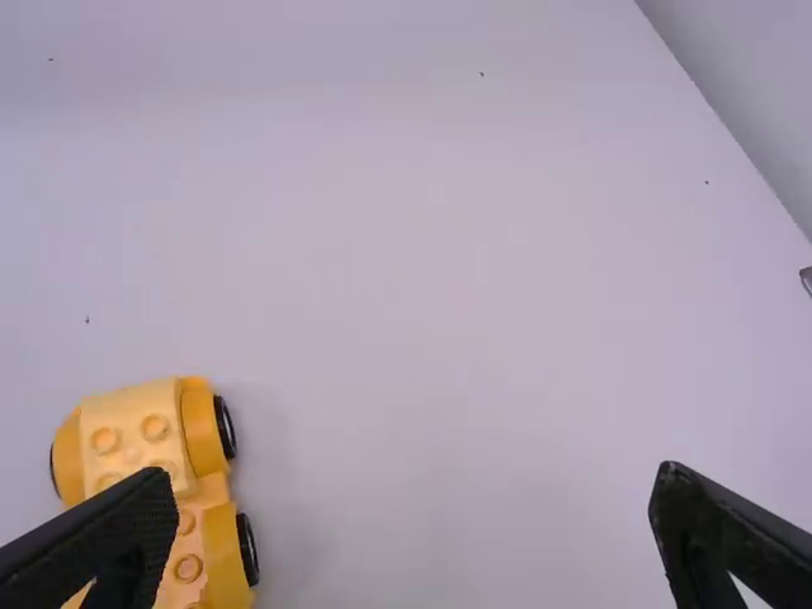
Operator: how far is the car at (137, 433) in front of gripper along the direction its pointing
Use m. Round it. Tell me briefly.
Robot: It's 0.07 meters.
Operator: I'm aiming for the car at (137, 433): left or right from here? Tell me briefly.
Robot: Left, judging by the image.
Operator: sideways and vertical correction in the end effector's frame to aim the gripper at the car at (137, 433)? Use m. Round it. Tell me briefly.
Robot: Move 0.09 meters left and 0.04 meters down.
